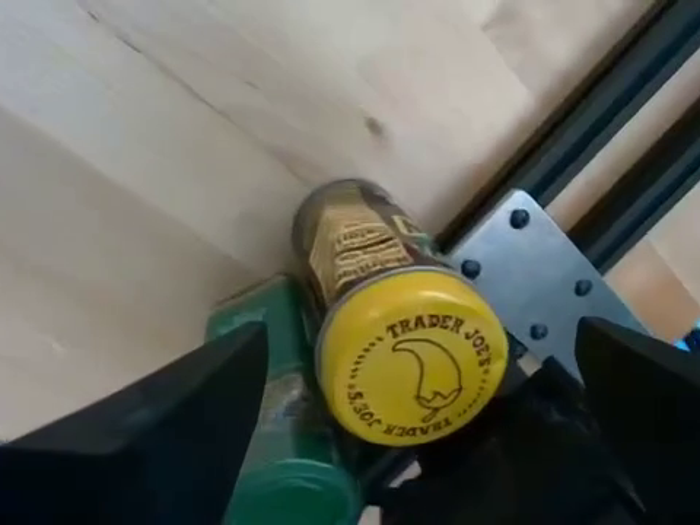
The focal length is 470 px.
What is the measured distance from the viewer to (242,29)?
0.18m

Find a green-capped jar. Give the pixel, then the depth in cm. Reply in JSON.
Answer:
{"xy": [283, 401], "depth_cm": 14.6}

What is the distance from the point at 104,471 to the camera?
5.5 cm

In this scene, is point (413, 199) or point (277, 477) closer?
point (277, 477)

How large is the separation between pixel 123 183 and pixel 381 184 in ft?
0.34

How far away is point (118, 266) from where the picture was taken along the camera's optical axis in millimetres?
204

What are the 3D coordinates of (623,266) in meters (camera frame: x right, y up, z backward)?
(0.149, -0.002, -0.249)

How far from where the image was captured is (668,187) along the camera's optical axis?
218 mm

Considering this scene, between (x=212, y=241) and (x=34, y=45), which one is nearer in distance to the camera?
(x=34, y=45)

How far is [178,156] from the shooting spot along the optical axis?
19.0 centimetres

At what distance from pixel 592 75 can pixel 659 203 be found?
7.1 cm

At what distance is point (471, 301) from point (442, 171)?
106mm

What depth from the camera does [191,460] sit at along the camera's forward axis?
7.4cm

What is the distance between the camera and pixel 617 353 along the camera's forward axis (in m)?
0.09

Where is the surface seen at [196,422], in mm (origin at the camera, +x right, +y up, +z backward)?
(-24, -25, -75)

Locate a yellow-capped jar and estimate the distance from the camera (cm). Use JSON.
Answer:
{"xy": [406, 363], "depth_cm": 12.2}

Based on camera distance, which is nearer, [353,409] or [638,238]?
[353,409]

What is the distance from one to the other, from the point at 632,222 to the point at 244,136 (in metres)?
0.18

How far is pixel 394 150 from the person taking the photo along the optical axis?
0.672 ft
